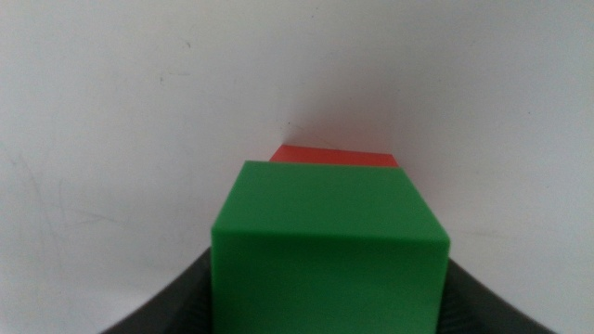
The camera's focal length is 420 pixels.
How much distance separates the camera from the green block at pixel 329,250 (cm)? 8.9
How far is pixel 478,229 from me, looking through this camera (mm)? 177
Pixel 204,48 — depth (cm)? 17.3
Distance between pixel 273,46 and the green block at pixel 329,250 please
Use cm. 10.7
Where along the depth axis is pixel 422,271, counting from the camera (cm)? 9.2
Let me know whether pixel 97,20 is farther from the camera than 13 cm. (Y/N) Y
